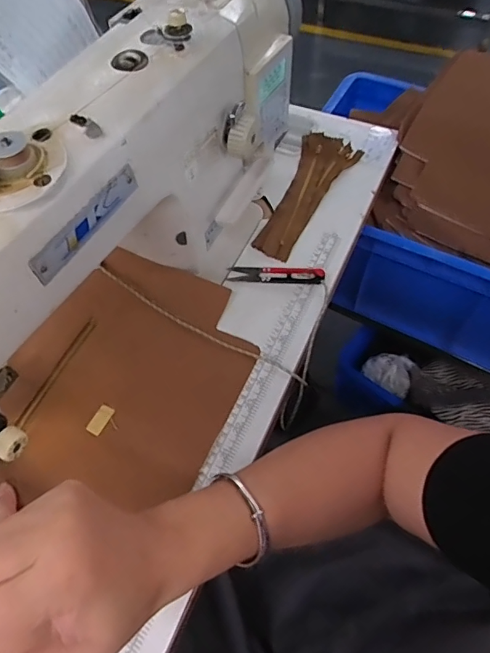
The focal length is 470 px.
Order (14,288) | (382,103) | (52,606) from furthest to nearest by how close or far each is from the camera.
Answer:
1. (382,103)
2. (14,288)
3. (52,606)

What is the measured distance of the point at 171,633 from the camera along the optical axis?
1.183 feet

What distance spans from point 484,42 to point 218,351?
5.203 feet

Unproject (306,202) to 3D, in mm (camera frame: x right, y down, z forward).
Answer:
(72, -148, 554)

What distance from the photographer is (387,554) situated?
0.514 m

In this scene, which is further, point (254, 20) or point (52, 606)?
point (254, 20)

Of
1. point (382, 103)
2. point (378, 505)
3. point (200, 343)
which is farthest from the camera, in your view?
point (382, 103)

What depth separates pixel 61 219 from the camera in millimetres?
299

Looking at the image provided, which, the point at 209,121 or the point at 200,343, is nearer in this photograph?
the point at 209,121

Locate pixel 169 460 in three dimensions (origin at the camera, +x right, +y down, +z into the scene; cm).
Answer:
(-6.7, 11.6, 41.7)

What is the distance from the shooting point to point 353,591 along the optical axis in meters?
0.509

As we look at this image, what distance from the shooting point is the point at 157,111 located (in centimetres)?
34.7

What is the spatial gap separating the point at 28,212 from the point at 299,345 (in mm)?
284

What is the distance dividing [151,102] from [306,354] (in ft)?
0.880

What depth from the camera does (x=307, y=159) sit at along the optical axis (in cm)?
59.6

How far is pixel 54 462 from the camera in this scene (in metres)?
0.409

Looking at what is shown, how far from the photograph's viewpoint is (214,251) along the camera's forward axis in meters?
0.525

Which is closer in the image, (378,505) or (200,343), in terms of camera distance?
(378,505)

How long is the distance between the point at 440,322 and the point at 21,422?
57.2 centimetres

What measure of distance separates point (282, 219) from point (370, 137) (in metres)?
0.179

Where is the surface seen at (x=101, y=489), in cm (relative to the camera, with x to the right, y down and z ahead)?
(-12.1, 13.6, 39.9)

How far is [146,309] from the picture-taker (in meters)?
0.490

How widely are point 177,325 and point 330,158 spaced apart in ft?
0.969
